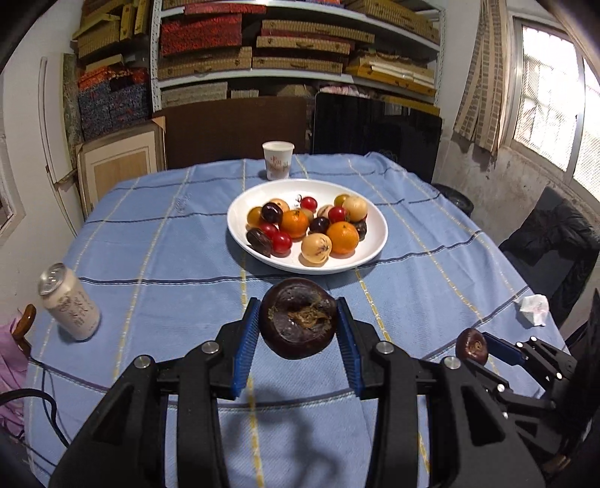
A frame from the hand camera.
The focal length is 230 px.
Weighing the spot at 395,171 against the spot at 303,367 for camera distance, the nearer is the spot at 303,367.
The distance between the lens and the spot at 197,120 is 1055 millimetres.
In camera coordinates, the spot at 189,320 has a depth of 240 millimetres.
Of the spot at 221,128 and the spot at 283,169, the lower depth value goes to the spot at 283,169.
distance from the spot at 221,128 to the spot at 432,161 is roughly 1504 millimetres
The spot at 395,171 and the spot at 189,320 sit about 635 millimetres from each other.
Measured from the camera, the spot at 432,161 is 1464 millimetres away.
